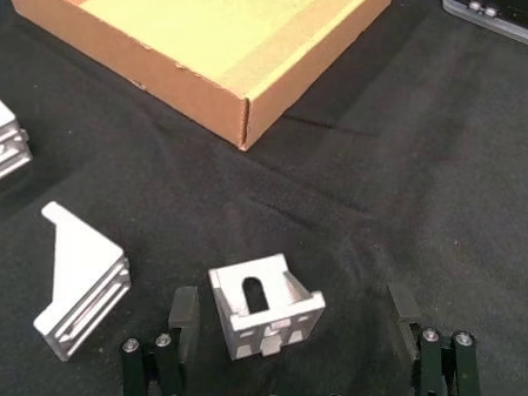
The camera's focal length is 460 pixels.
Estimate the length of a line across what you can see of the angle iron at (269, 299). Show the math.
True size ~ 3.7 cm
Endpoints: (260, 259), (280, 348)
Apparent size = sqrt((280 - 260)**2 + (348 - 259)**2) = 91 px
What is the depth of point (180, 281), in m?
0.210
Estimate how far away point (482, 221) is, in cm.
24.8
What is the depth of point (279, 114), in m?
0.277
